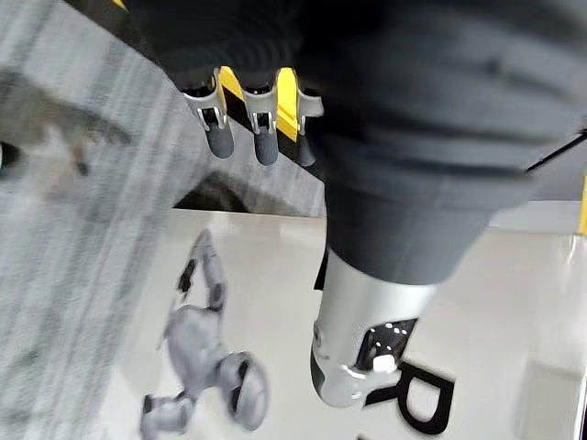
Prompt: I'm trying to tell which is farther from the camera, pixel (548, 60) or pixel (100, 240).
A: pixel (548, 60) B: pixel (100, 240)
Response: B

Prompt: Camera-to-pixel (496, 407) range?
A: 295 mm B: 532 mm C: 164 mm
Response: C

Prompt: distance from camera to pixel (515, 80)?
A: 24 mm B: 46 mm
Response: B

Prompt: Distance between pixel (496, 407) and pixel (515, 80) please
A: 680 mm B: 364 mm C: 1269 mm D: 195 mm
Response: D

